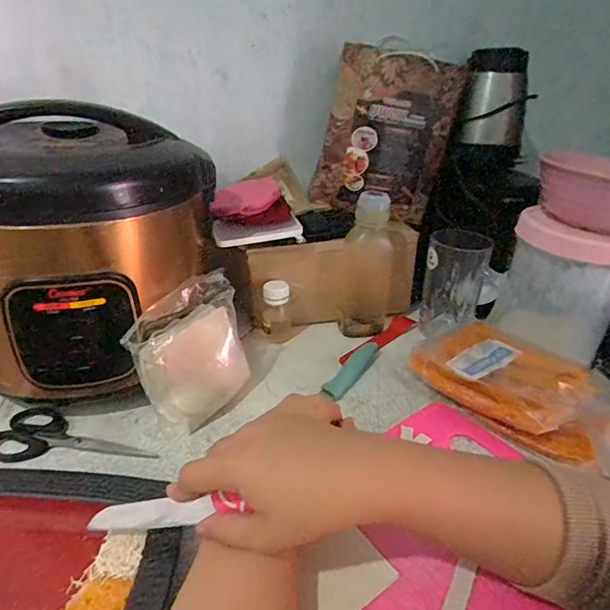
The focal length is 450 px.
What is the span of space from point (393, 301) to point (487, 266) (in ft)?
0.423

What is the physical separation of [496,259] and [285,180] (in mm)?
314

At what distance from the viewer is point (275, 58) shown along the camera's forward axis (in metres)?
0.606

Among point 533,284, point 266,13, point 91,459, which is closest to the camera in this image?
point 91,459

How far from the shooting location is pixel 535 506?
272 millimetres

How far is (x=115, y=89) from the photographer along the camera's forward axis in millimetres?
575

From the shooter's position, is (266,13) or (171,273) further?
(266,13)

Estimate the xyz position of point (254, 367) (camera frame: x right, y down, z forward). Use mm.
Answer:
(-62, 75, 548)

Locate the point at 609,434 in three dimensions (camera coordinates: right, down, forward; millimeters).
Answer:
(288, 123, 428)

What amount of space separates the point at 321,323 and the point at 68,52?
1.515 feet

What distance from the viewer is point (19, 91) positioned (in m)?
0.555

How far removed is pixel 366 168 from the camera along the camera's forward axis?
1.977 feet

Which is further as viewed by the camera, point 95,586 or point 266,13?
point 266,13

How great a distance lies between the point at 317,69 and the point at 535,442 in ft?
1.747

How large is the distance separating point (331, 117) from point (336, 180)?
0.262 ft

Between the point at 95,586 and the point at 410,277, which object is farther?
the point at 410,277

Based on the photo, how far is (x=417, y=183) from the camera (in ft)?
2.049

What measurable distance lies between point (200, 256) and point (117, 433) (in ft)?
0.651

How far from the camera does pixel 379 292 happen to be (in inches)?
23.89

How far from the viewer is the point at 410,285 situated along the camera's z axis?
2.092 feet

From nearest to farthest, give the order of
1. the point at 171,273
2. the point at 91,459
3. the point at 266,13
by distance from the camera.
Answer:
the point at 91,459 < the point at 171,273 < the point at 266,13

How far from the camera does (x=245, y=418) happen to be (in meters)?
0.467

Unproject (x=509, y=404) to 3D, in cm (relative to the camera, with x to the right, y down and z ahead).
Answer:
(19.6, 9.6, 43.6)
